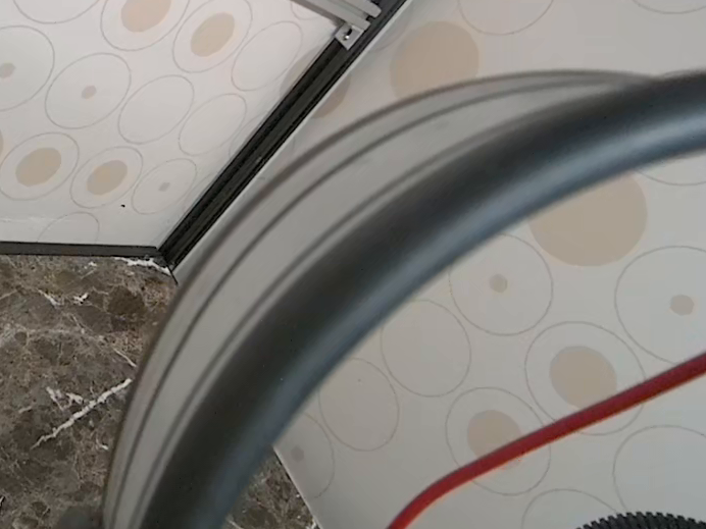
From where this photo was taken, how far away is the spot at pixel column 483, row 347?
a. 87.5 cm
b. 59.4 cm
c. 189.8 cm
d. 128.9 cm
a.

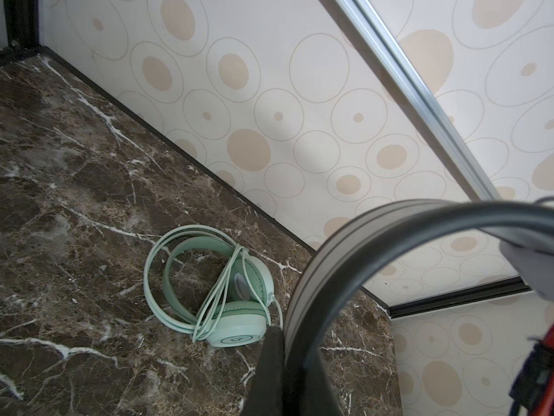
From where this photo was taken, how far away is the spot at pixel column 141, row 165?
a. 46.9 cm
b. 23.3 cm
a.

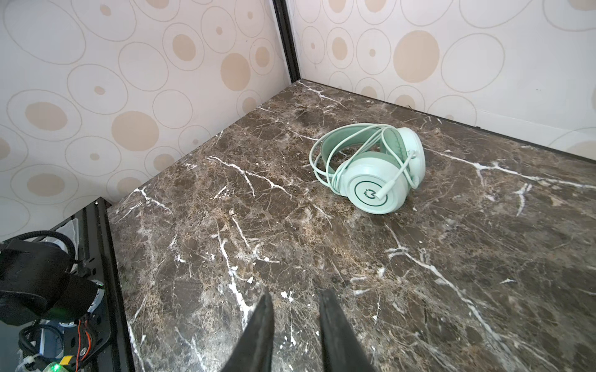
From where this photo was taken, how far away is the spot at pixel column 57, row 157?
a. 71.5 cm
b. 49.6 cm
b.

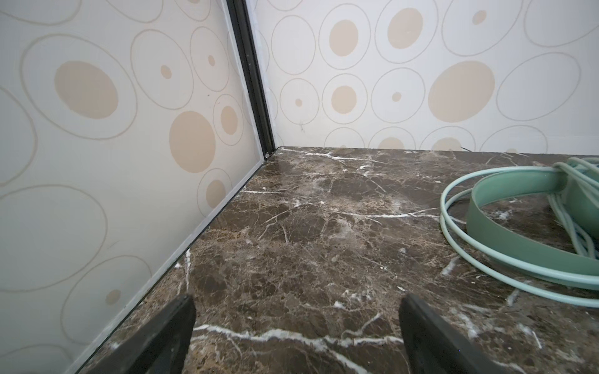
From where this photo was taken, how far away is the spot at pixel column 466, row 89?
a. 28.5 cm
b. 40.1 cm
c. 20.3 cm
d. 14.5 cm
b.

